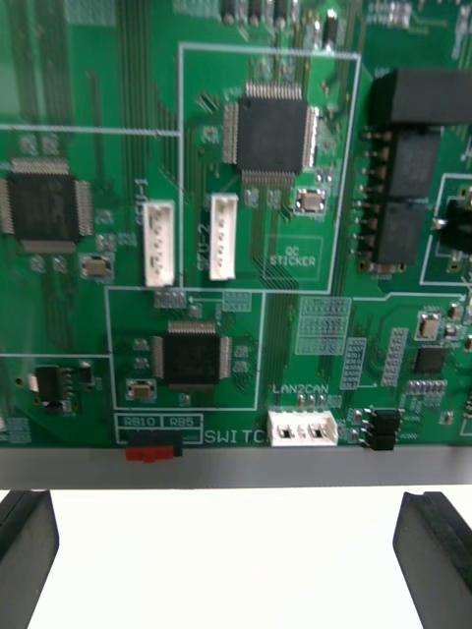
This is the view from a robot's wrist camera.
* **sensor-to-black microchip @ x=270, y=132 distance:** 0.06 m
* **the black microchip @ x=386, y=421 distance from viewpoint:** 0.07 m
